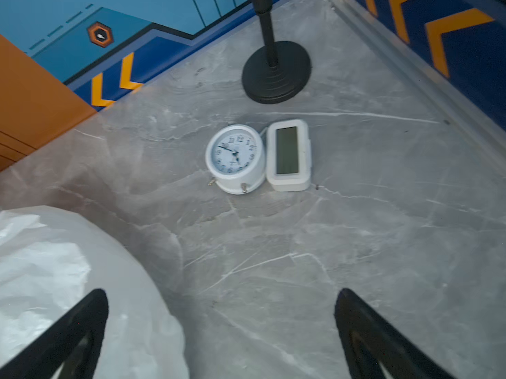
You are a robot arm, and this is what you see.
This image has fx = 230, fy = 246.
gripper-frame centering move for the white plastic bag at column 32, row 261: 199 mm left and 107 mm down
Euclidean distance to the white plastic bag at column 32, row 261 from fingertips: 256 mm
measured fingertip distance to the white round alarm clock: 243 mm
